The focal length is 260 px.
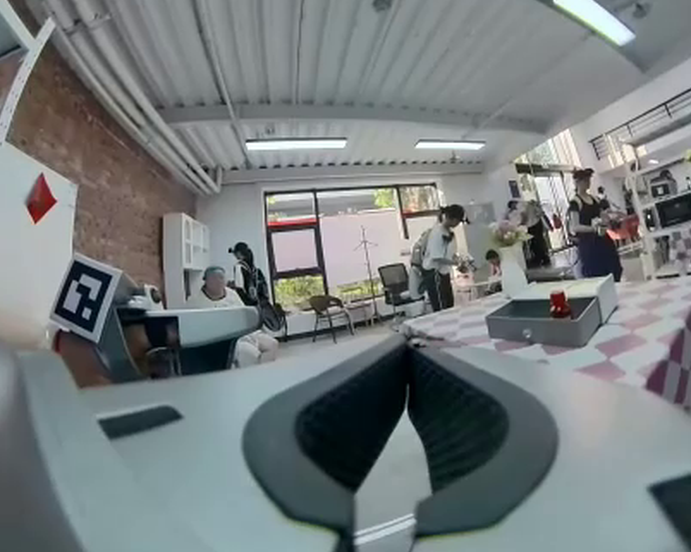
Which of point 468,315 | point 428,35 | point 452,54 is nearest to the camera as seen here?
point 468,315

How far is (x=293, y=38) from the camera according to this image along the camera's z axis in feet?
5.294

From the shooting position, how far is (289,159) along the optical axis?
13.467ft

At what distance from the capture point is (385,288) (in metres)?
4.039

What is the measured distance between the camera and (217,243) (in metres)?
4.451

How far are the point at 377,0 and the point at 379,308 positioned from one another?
4294 mm

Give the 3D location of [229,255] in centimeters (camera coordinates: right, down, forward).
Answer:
(-201.4, -29.3, 450.4)

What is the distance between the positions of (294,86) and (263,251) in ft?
9.646

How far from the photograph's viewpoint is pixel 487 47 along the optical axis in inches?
63.42

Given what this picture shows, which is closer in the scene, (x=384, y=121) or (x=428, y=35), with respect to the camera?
(x=428, y=35)

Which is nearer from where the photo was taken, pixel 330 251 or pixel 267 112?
pixel 267 112

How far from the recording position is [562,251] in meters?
5.022

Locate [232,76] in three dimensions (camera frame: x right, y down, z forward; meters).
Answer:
(-1.212, -1.828, 2.020)

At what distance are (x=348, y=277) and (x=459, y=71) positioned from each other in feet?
12.676

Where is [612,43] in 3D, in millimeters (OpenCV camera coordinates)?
(2687, -2243, 1019)

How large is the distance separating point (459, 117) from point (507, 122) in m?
0.954

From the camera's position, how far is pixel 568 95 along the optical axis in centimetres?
220.5

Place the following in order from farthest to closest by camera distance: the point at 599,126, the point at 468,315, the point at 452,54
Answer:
the point at 599,126 > the point at 452,54 > the point at 468,315

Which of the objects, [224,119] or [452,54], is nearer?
[452,54]

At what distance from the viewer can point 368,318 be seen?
15.098ft

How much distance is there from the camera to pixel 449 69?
2015mm

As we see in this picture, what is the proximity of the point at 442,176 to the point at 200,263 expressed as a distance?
4.488 m

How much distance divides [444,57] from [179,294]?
401.5cm
